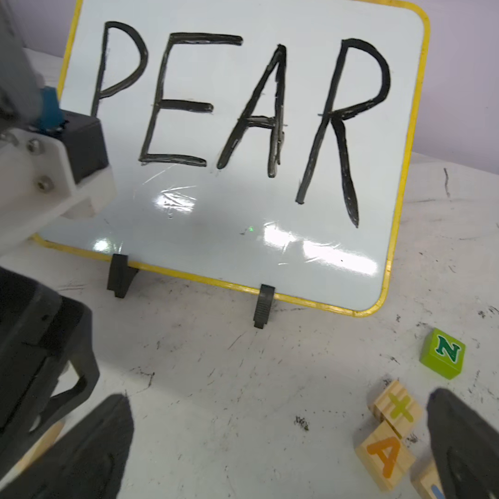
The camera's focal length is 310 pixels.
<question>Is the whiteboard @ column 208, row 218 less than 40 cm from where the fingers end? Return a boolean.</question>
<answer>true</answer>
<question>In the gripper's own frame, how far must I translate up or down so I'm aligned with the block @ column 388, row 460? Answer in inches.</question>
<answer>The up/down offset of the block @ column 388, row 460 from the tool axis, in the gripper's own frame, is 6.0 in down.</answer>
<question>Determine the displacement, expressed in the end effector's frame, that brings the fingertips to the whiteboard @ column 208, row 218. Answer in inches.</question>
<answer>It's 2.6 in to the left, 1.4 in down and 8.1 in forward in the gripper's frame.</answer>
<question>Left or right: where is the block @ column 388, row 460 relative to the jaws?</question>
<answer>Right!</answer>
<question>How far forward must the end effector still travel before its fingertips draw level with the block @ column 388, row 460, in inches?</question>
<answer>2.8 in ahead.</answer>
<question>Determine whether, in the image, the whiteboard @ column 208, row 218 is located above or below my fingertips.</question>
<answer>The whiteboard @ column 208, row 218 appears above the fingertips in the image.</answer>
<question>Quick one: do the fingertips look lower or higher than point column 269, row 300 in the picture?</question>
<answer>In the picture, the fingertips appear lower than point column 269, row 300.</answer>
